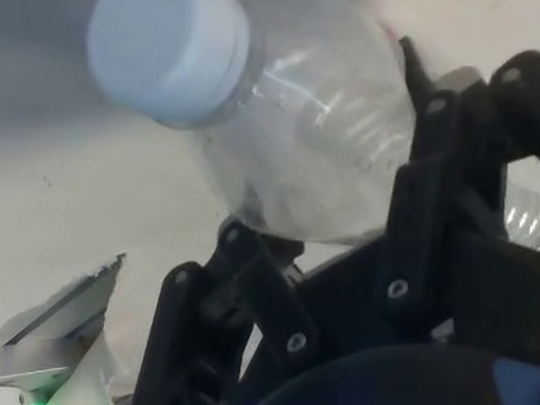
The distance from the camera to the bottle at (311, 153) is 0.207 m.
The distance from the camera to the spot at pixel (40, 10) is 0.207 m.
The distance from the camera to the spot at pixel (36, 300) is 0.430 m.
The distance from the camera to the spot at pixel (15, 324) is 0.470 m.
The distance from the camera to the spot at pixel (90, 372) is 0.524 m.
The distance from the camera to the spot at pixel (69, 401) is 0.566 m.
